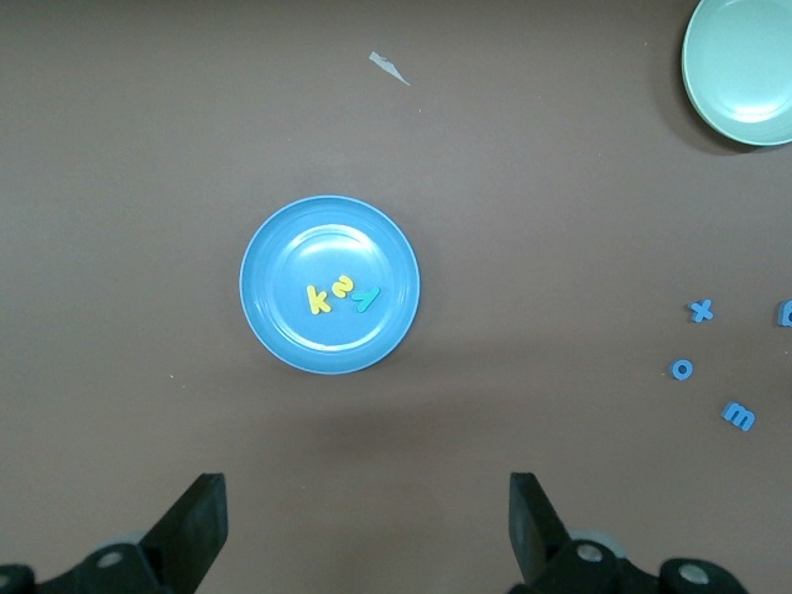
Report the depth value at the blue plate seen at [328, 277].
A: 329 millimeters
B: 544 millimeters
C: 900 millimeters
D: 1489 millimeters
B
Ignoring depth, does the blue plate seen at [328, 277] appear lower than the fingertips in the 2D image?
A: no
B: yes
A
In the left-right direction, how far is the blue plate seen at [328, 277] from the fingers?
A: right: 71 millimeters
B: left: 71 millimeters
B
